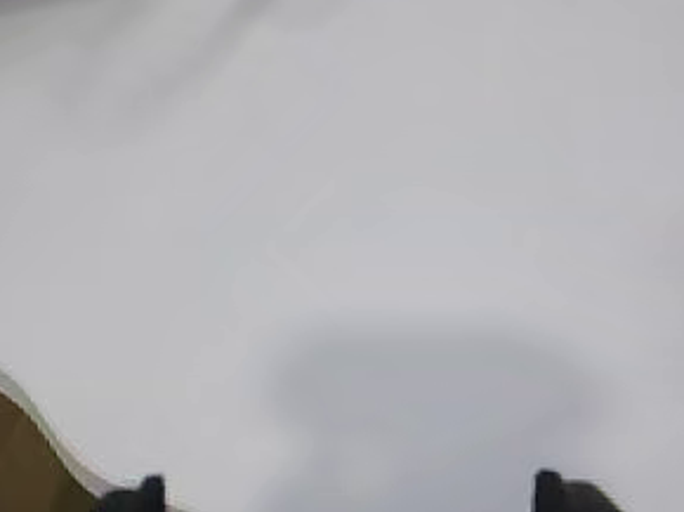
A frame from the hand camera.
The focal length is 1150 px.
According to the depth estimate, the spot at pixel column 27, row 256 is 386 mm from the camera.
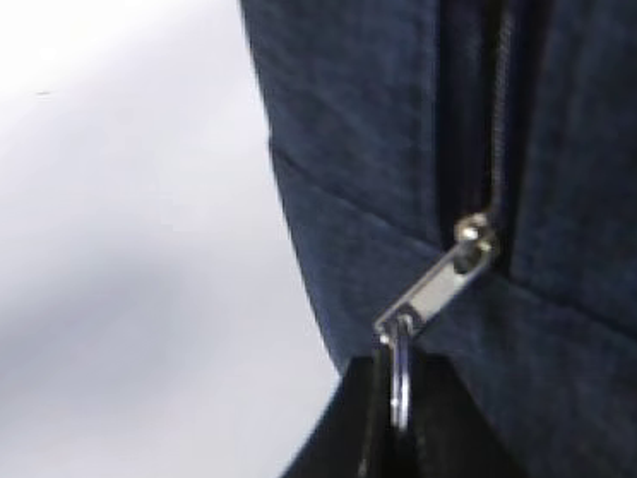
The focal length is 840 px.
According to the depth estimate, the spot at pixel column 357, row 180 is 132 mm from the camera.
